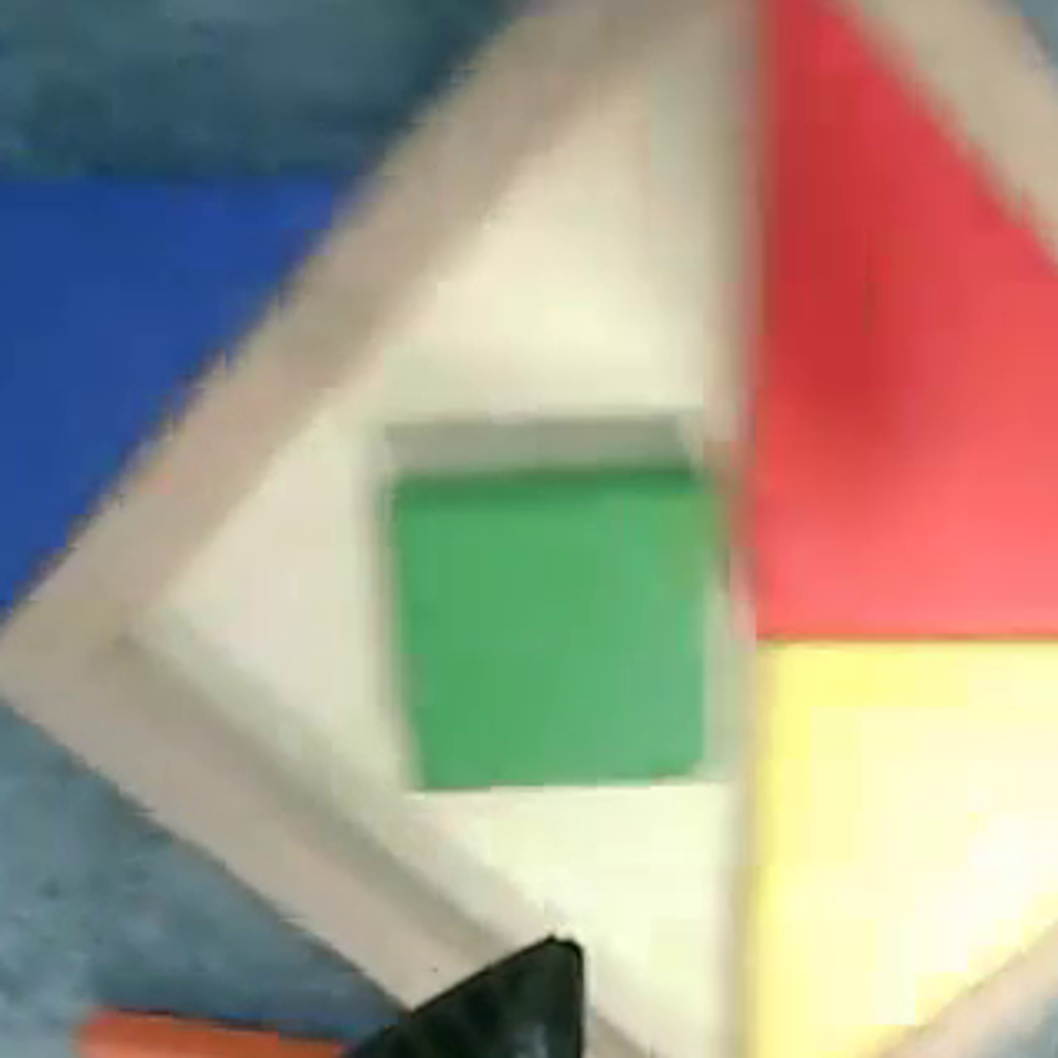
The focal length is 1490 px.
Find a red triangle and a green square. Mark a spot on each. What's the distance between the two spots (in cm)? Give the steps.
Red triangle: at (976, 465), depth ≈ 15.6 cm
Green square: at (552, 592), depth ≈ 16.4 cm
Difference across the image ≈ 4.7 cm
Depth difference = 16.4 - 15.6 = 0.8 cm
Straight-line distance = √(difference across the image² + depth difference²) = √(4.7² + 0.8²) = 4.8 cm
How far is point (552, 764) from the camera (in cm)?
17.3
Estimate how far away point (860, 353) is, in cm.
15.2
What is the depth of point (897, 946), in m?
0.181
